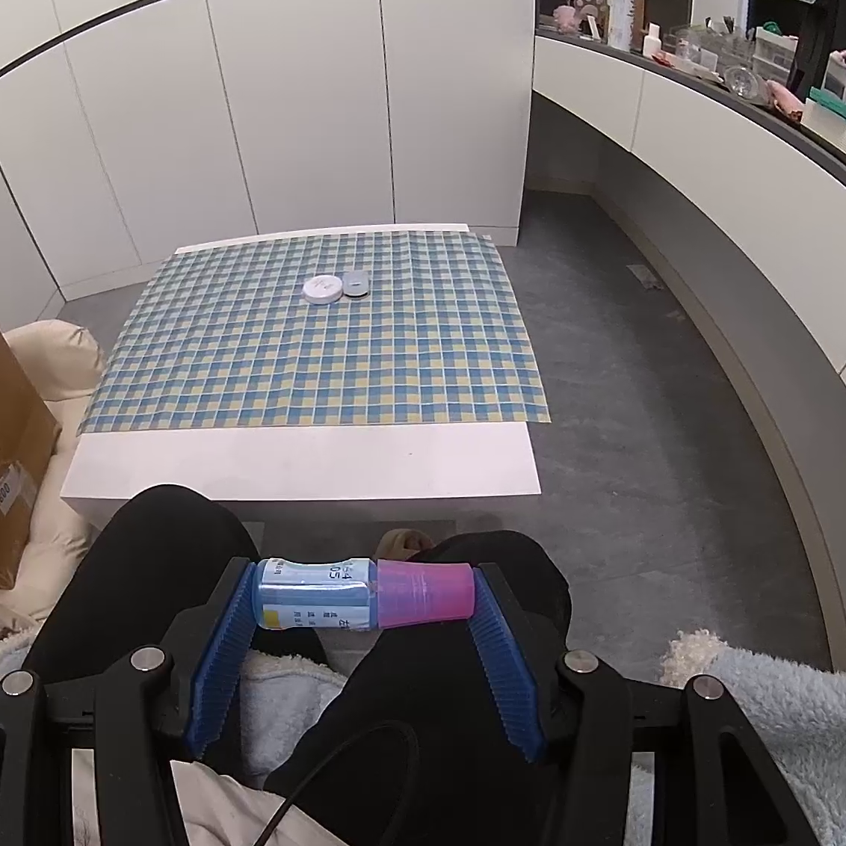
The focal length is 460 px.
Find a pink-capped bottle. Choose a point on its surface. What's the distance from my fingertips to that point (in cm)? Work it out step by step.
Where the fingertips would meet: at (363, 580), depth ≈ 12.9 cm
Pink-capped bottle: at (358, 594), depth ≈ 10.9 cm
Forward = object depth − fingertip depth = 10.9 − 12.9 = -2.0 cm
Right of the fingertips ≈ -0.1 cm
Down from the fingertips ≈ -0.2 cm
Straight-line distance = √(forward² + right² + down²) = √((-2.0)² + (-0.1)² + (-0.2)²) = 2.0 cm
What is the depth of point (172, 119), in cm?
104.5
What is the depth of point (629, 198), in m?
1.46
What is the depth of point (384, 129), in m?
1.14
